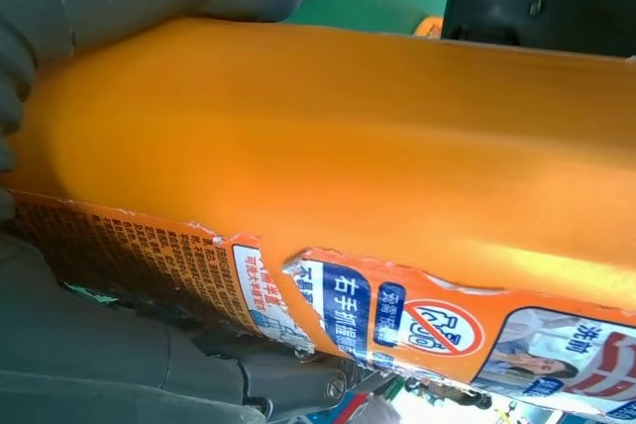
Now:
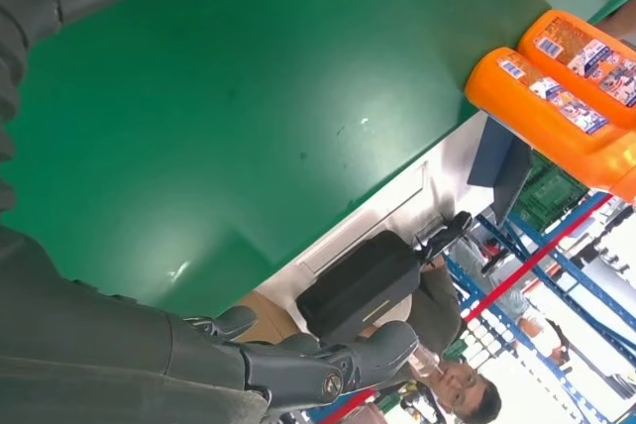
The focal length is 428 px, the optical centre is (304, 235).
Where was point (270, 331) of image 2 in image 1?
hidden
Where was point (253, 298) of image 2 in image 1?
hidden
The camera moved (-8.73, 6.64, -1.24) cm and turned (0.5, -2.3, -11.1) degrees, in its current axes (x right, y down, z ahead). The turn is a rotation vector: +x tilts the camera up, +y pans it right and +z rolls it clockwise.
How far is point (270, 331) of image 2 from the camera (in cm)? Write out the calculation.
Same point in image 1: hidden, so can't triangulate
Estimated depth ≈ 68.7 cm
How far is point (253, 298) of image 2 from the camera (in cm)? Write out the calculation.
Same point in image 1: hidden, so can't triangulate
Estimated depth ≈ 71.8 cm
